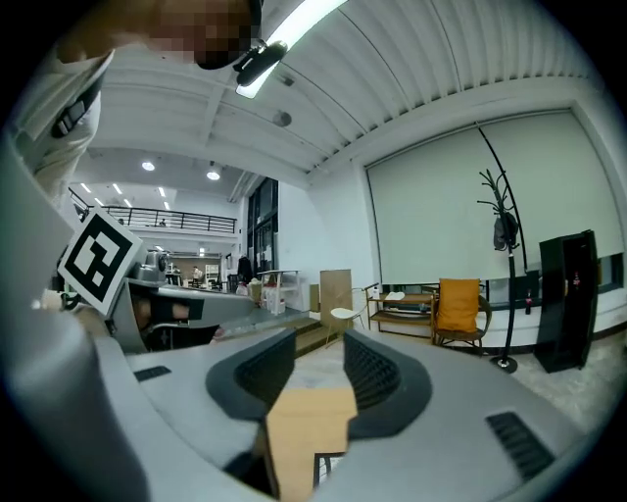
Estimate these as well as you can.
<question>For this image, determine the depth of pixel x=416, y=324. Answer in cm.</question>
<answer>118.6 cm.</answer>
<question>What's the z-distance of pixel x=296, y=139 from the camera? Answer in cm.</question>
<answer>197.8 cm.</answer>
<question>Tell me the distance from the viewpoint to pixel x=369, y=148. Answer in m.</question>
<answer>1.886 m.</answer>
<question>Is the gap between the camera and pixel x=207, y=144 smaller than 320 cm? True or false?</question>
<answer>True.</answer>
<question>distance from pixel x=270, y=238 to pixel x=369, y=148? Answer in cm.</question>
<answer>404.2 cm.</answer>
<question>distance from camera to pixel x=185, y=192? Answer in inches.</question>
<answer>227.2 in.</answer>
